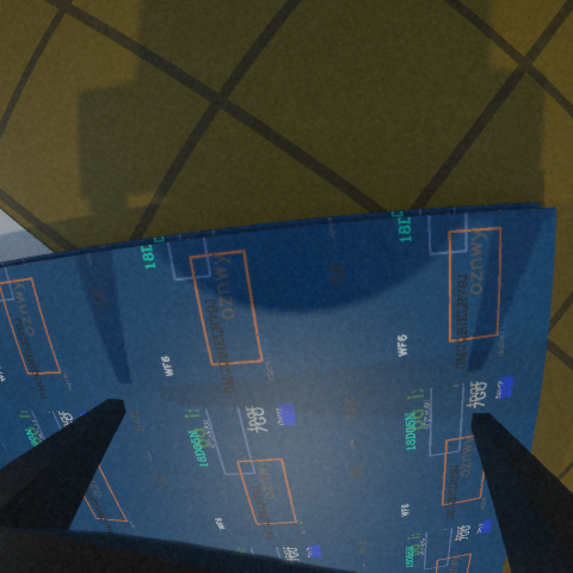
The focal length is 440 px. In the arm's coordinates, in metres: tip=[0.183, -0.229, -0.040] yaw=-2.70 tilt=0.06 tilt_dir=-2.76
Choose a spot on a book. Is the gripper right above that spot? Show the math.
Book: pixel (247, 377)
Where the gripper would land: (292, 399)
Error right in the image: about -0.010 m
Error up in the image: about 0.006 m
Image right, in the arm's axes = (cos(yaw), sin(yaw)) = (cos(-2.70), sin(-2.70)) = (-0.904, -0.427)
Image up, in the arm's axes = (-sin(yaw), cos(yaw)) = (0.427, -0.904)
Move = error right * image right + error up * image up = -0.010 * (-0.904, -0.427) + 0.006 * (0.427, -0.904) = (0.012, -0.001) m
Goal = tip + move = (0.183, -0.229) + (0.012, -0.001) = (0.195, -0.230) m
Length of the move = sqrt(0.012^2 + (-0.001)^2) = 0.012 m
Lined up (within 0.02 m)? 0.012 < 0.02, so yes
